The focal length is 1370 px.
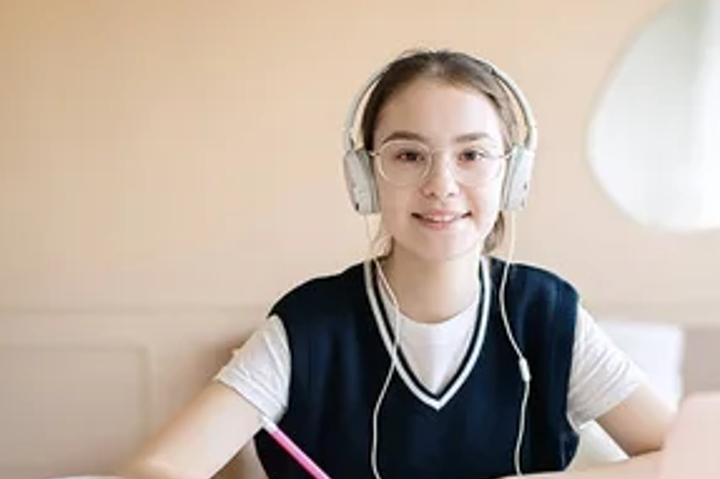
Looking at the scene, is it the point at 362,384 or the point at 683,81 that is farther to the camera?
the point at 683,81

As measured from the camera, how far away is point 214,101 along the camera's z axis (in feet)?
13.0

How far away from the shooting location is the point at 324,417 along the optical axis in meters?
1.71

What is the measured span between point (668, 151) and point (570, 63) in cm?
37

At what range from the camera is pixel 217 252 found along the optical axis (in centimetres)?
397

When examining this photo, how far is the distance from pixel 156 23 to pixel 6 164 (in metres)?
0.59

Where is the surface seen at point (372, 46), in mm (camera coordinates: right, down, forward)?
(37, -546, 3929)

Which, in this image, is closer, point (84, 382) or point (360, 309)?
point (360, 309)

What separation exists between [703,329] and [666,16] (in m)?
0.90

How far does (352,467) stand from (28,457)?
252 centimetres

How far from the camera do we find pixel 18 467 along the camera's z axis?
13.2ft

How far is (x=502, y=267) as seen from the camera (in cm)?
177

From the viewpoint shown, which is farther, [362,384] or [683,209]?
[683,209]

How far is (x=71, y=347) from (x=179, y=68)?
33.8 inches

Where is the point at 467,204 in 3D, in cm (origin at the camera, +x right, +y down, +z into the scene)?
(13, -4, 163)

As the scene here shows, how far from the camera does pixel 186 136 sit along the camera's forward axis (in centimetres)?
397

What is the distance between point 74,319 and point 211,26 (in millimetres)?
930

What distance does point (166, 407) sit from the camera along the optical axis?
3.98 meters

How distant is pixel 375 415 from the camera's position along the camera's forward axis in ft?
5.56

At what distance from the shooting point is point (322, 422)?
1.72 m

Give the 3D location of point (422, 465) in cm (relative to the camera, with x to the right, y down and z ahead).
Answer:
(8, 28, 169)
